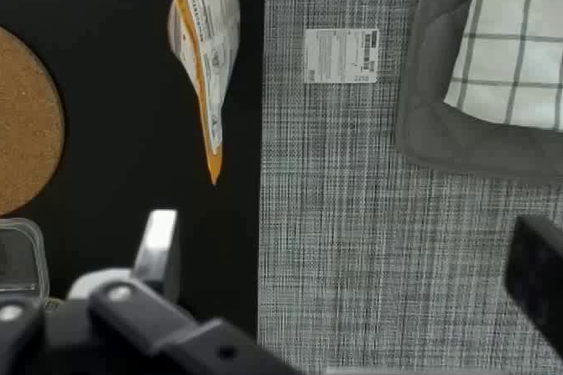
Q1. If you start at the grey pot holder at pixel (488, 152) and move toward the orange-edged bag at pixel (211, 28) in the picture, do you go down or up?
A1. up

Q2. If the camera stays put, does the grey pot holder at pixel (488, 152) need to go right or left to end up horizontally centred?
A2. left

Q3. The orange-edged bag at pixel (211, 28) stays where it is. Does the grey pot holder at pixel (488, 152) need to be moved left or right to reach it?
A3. left

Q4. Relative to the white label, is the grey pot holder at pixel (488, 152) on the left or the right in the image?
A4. right

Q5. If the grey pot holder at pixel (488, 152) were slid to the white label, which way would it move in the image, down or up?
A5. up

